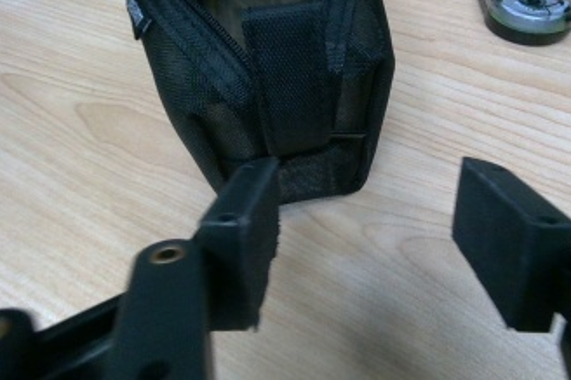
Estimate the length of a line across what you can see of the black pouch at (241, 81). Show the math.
Real size ≈ 7.3 cm
Endpoints: (155, 81), (390, 81)
Size in the image = 390 - 155 = 235 px
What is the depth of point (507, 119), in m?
0.18
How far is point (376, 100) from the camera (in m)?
0.12
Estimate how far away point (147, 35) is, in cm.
11.2
